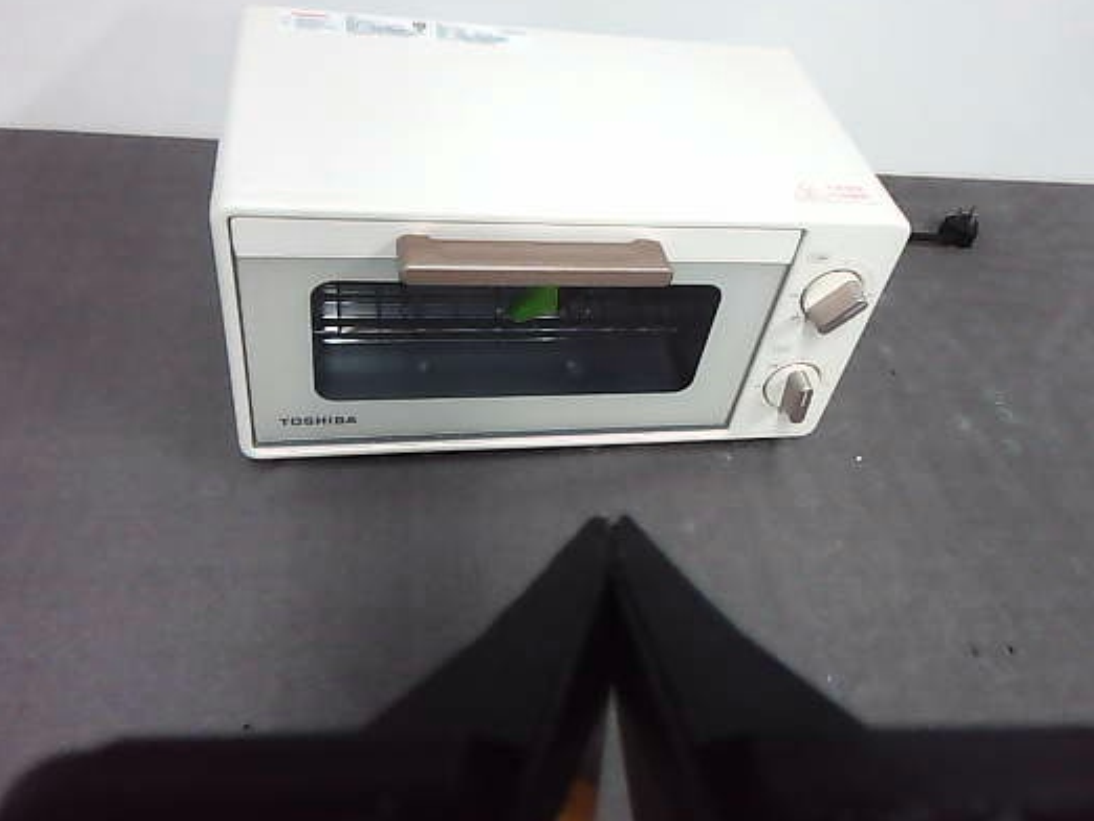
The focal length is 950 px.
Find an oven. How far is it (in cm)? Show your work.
Pixel: (554, 254)
Edge pixels: (212, 233), (906, 233)
Size in the image = 906 - 212 = 694 px
Physical size ≈ 35.5 cm
Depth = focal length · physical size / size in the image = 950 · 35.5 / 694 = 48.6 cm
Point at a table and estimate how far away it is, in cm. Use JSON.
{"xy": [1055, 461], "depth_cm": 71.0}
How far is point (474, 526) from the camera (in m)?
0.57
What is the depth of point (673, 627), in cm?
9.7
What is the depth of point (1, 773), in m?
0.43
